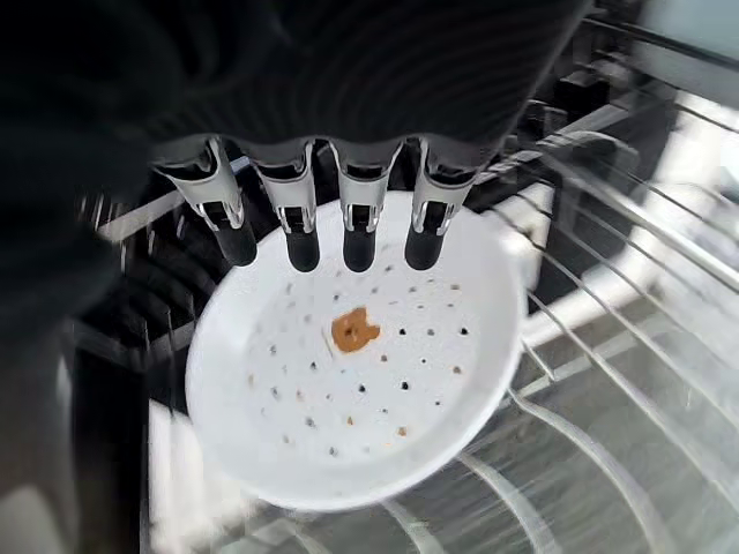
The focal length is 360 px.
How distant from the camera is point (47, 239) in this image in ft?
0.21

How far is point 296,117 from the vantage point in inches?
2.09

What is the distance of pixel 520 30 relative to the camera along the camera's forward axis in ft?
0.14

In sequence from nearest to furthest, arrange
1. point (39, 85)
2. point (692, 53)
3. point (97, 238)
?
point (39, 85)
point (97, 238)
point (692, 53)

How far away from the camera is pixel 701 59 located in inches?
9.91

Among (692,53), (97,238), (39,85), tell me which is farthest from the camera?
(692,53)

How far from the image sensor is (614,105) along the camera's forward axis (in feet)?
0.90

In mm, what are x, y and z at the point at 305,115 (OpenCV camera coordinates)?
(-7, -26, 53)

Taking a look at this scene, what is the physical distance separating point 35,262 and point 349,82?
6.3 cm

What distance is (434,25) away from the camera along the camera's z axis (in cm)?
4.2

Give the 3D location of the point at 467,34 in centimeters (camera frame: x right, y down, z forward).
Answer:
(1.4, -3.1, 4.3)

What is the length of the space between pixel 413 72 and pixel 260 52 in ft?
0.06

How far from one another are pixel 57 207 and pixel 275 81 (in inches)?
1.63

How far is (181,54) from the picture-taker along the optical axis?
0.04 metres

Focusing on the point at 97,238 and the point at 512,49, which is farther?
the point at 97,238

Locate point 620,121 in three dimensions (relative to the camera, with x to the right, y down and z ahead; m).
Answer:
(0.209, -0.135, 0.284)

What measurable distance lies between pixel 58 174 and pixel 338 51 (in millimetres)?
45

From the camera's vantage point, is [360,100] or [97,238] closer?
[360,100]

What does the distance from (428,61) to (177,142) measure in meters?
0.04

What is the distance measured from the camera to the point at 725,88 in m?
0.26

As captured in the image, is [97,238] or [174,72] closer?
[174,72]

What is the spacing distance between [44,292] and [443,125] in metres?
0.08

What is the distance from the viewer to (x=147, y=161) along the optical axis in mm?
62
